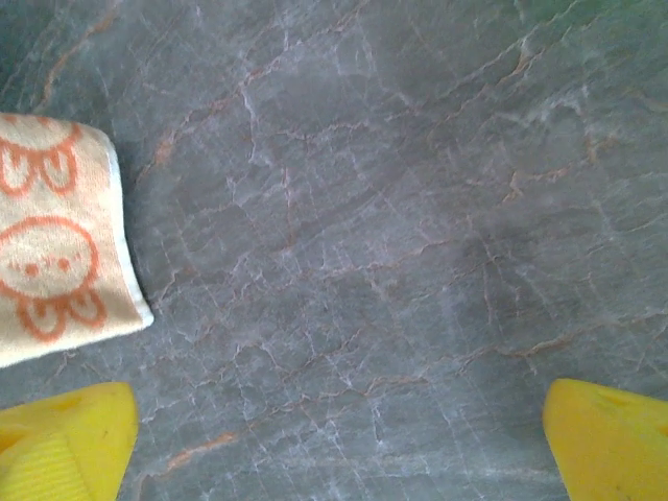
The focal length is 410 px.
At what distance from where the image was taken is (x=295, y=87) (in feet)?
0.69

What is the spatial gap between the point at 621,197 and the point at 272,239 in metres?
0.16

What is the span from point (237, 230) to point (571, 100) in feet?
0.55

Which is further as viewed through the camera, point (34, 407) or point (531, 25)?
point (531, 25)

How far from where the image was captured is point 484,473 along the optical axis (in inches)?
6.93

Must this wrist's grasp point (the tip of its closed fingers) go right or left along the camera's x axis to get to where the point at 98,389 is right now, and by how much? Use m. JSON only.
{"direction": "left", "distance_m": 0.051}

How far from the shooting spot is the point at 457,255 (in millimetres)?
181

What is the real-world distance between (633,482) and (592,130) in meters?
0.14

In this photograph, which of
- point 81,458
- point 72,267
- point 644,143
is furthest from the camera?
point 72,267

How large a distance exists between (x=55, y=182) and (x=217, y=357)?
0.13m

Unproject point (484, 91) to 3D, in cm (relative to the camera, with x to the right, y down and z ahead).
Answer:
(6.4, -6.8, 17.8)

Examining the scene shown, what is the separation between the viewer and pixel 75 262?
0.730 feet

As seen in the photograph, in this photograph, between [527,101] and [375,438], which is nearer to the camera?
[527,101]

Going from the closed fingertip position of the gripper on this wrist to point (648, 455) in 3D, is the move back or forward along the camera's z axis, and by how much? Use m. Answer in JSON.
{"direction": "back", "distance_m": 0.029}

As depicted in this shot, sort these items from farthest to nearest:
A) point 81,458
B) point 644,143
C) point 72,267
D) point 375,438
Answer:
point 72,267, point 375,438, point 644,143, point 81,458

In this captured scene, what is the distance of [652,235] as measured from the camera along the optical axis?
15.6 centimetres

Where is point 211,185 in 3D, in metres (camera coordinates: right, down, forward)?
(-0.071, -0.035, 0.228)

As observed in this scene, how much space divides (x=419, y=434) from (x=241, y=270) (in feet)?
0.40

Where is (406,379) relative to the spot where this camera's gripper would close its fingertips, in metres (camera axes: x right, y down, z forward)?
(0.031, 0.026, 0.095)

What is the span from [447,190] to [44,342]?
0.21 meters

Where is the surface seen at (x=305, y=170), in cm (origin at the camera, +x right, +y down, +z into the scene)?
(-1.7, -3.9, 20.8)

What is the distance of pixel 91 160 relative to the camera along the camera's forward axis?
225 mm

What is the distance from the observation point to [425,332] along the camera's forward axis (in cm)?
18.6

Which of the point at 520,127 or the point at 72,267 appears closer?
the point at 520,127

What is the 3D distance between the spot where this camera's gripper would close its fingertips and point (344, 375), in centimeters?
10.9

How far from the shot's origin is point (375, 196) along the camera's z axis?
0.638 ft

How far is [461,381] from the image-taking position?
7.09 inches
